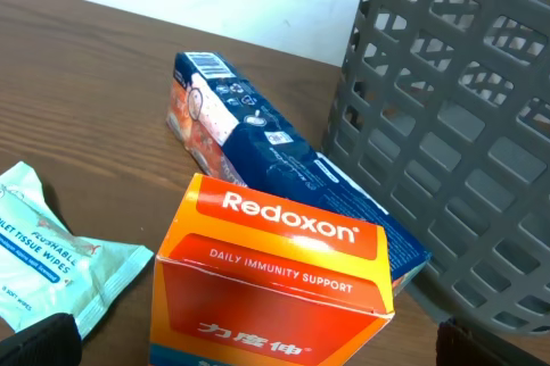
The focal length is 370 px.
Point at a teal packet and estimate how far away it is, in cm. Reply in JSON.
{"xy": [41, 272], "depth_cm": 19.8}
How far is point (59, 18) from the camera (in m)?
0.483
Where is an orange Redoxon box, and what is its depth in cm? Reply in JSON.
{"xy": [273, 282], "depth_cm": 10.2}
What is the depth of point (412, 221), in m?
0.259
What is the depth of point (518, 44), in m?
0.189
